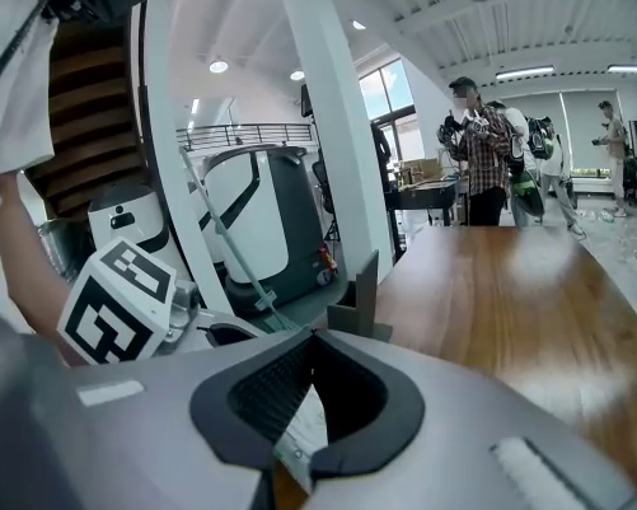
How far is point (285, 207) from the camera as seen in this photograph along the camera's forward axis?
114.4 centimetres

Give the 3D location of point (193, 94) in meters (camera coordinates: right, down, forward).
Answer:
(-3.715, -4.685, 3.937)

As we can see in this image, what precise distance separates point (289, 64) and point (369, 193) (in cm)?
698.0

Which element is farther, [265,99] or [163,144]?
[265,99]

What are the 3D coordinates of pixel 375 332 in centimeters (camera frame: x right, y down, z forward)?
(10.4, 14.3, 33.6)

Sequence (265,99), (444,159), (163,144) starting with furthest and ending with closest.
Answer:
(265,99)
(444,159)
(163,144)

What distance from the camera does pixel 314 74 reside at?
0.814m

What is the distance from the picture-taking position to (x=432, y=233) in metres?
0.725

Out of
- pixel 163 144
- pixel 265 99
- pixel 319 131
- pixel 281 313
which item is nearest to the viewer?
pixel 163 144

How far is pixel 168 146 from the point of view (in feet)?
1.765

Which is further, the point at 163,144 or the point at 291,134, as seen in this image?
the point at 291,134

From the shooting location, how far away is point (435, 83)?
8.208 feet

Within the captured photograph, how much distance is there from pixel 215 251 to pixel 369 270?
1771 mm

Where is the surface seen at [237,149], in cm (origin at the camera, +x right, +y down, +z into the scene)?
(-47.7, -61.2, 97.0)

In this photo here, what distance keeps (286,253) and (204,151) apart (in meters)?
5.724

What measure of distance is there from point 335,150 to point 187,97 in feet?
20.840

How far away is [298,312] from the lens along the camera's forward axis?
1.165 metres

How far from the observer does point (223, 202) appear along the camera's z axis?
0.997m

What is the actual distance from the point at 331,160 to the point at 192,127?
19.619ft

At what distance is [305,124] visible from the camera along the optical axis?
6.387m

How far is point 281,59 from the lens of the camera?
13.823ft

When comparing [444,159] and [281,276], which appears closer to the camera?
[281,276]

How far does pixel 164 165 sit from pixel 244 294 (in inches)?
32.86
